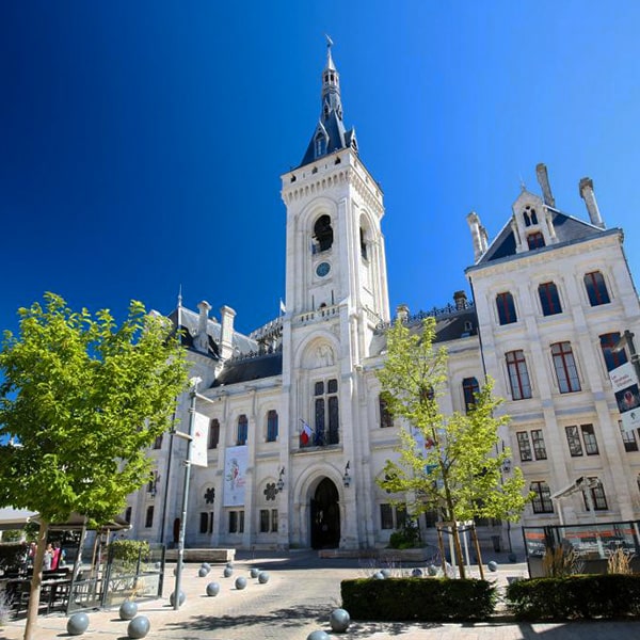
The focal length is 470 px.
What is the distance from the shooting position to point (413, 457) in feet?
42.0

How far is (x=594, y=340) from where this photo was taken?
25.2 metres

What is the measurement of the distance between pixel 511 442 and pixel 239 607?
17479 mm

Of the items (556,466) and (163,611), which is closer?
(163,611)

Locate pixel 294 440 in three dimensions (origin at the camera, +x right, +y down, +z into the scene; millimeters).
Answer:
(-1759, 8421, 33062)

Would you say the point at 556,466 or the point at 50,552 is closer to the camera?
the point at 50,552

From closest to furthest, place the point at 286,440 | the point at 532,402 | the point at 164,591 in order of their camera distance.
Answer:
the point at 164,591
the point at 532,402
the point at 286,440

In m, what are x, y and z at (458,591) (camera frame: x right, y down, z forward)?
(3.03, 5.96, 10.34)

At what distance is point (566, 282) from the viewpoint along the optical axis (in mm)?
26812

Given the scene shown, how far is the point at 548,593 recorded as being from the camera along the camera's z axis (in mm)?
9875

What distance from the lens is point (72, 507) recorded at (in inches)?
378

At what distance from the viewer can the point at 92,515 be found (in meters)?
11.1

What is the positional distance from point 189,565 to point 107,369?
1934cm

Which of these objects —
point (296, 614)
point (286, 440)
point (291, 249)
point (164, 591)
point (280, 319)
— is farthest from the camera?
point (280, 319)

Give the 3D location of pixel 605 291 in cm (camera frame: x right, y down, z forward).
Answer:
(1567, -155, 2588)

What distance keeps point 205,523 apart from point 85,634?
27.9m

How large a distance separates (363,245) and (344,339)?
1128 cm

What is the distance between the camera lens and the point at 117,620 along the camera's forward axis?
11828 millimetres

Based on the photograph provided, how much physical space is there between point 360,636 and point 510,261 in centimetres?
2373

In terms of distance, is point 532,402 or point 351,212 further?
point 351,212

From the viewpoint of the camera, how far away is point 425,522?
88.8ft

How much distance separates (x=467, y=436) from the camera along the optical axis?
1228 centimetres

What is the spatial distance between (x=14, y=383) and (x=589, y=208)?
99.4 ft
